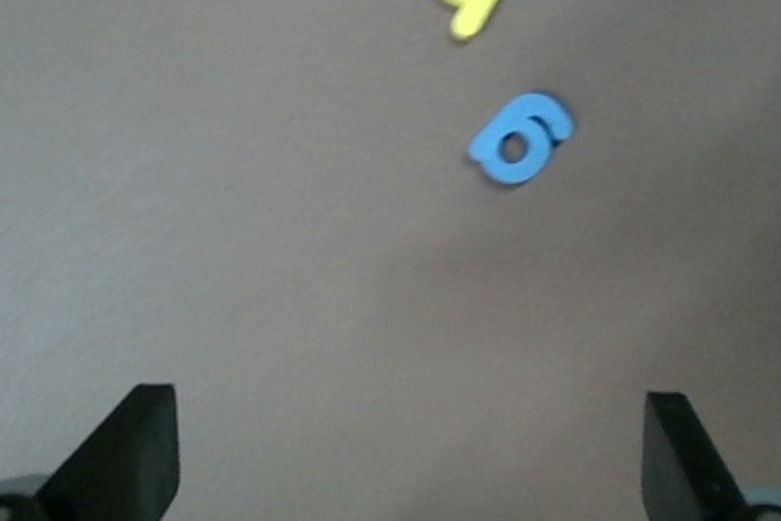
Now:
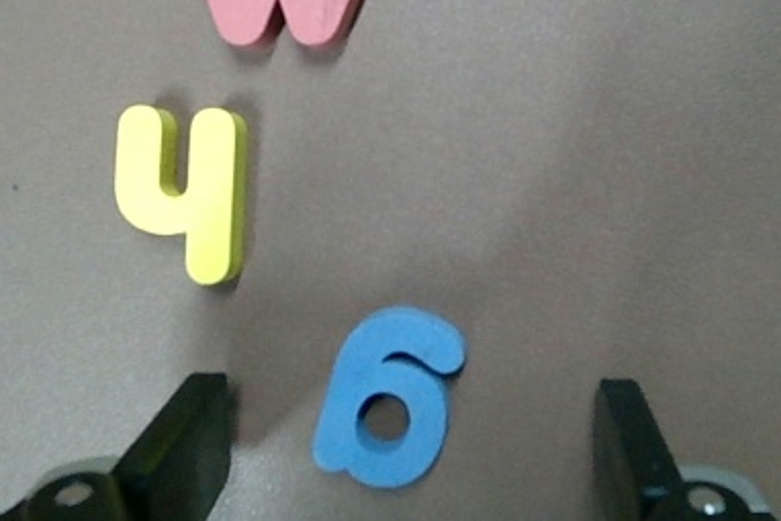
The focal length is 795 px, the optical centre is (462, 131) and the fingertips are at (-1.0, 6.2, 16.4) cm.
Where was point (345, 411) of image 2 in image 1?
[496, 133]
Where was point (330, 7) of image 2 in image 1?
out of view
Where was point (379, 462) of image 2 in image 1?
[501, 166]
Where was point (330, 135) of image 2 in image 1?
out of view
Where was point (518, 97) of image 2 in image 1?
[657, 22]
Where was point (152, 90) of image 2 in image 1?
out of view
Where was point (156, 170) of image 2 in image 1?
out of view
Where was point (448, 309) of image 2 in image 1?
[572, 107]
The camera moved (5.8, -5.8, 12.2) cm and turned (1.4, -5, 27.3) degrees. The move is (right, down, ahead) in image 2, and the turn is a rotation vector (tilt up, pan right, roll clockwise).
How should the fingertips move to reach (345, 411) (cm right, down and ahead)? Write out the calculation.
Match in image 1: (496, 133)
Lens distortion: small
Without the rotation = (496, 133) rotated by (-1.4, 5, -27.3) degrees = (565, 120)
Parallax in y = 120 − 411 = -291 px
Pixels from centre = 120 − 131 = -11 px
Depth = (focal length × move down − pixels from centre × move ahead) ÷ parallax = (795 × (-5.8) − (-11) × 12.2) ÷ (-291) = (-4611 − (-134.2)) ÷ (-291) = -4476.8 ÷ (-291) = 15.4 cm
Right of the camera = (x − centre x) × depth ÷ focal length = (345 − 462) × 15.4 ÷ 795 = -2.3 cm
Down from the camera = (y − centre y) × depth ÷ focal length = (411 − 131) × 15.4 ÷ 795 = 5.4 cm
From the fingertips = (right, down, depth) − fingertips = (-2.3, 5.4, 15.4) − (-1.0, 6.2, 16.4) = (-1.3, -0.8, -1.0) cm
Between the fingers? yes
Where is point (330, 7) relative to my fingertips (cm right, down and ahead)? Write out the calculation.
Match in image 1: out of view, so can't triangulate
Depth ≈ 15.1 cm
Right of the camera = (x − centre x) × depth ÷ focal length = (330 − 462) × 15.1 ÷ 795 = -2.5 cm
Down from the camera = (y − centre y) × depth ÷ focal length = (7 − 131) × 15.1 ÷ 795 = -2.4 cm
From the fingertips = (right, down, depth) − fingertips = (-2.5, -2.4, 15.1) − (-1.0, 6.2, 16.4) = (-1.5, -8.6, -1.3) cm
Between the fingers? no
